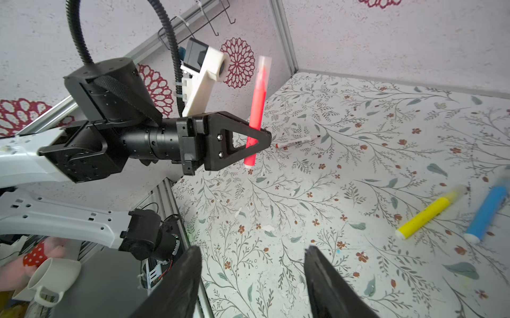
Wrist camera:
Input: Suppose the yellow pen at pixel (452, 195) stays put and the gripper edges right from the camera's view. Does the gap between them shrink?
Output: yes
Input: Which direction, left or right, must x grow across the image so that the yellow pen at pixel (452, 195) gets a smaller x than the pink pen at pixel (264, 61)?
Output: left
